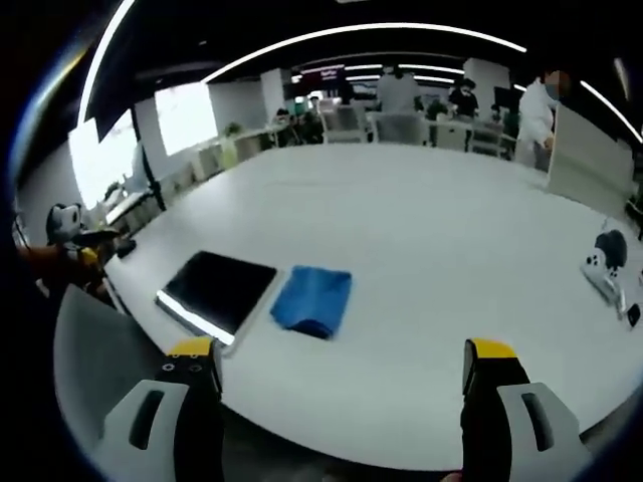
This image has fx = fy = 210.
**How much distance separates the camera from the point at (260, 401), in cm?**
17.2 cm from the camera.

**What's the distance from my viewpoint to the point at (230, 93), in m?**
That's 4.445 m.

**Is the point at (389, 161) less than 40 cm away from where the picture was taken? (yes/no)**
no

